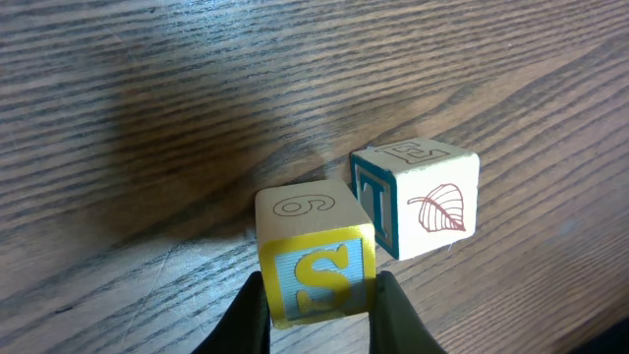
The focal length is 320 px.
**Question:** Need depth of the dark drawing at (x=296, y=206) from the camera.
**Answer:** 9.4 cm

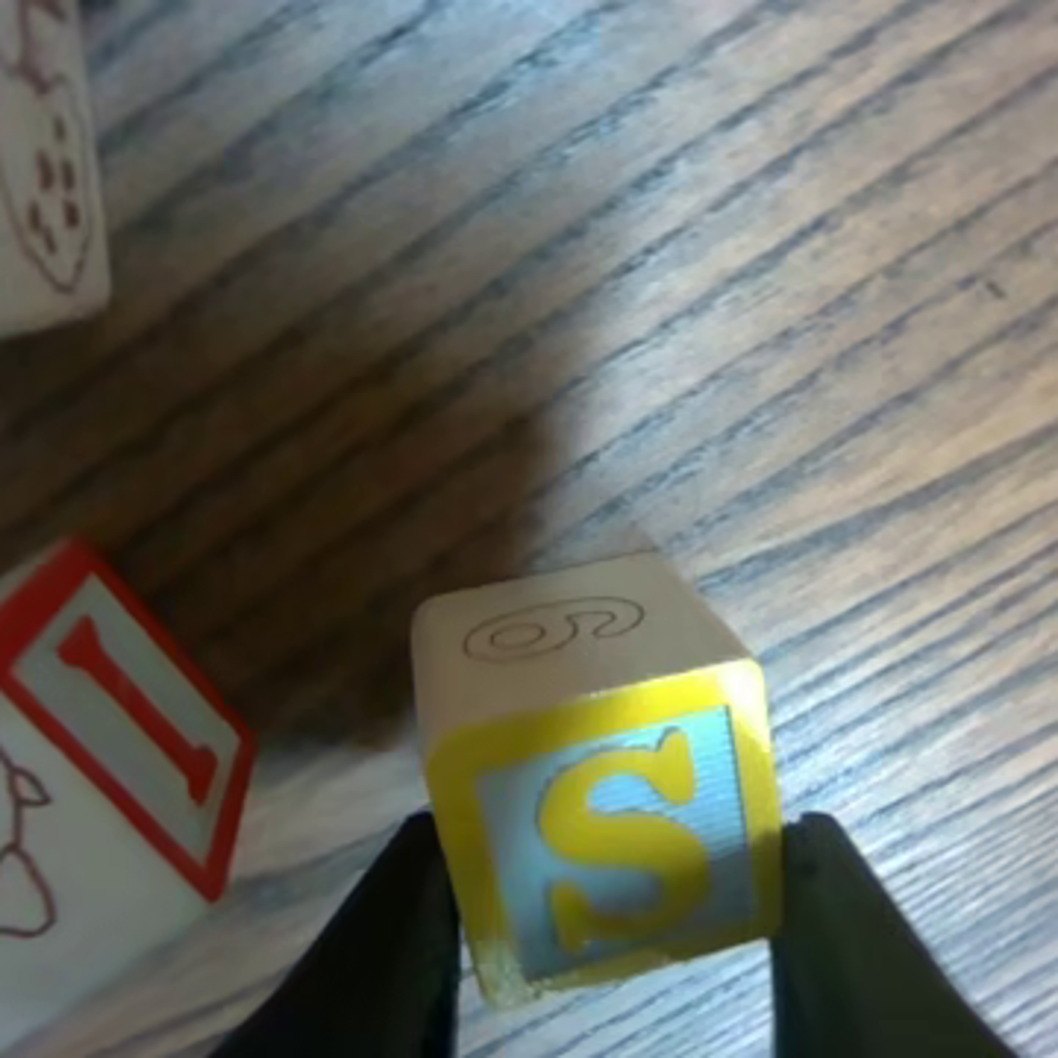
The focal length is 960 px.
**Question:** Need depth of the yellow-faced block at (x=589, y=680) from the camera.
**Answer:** 8.2 cm

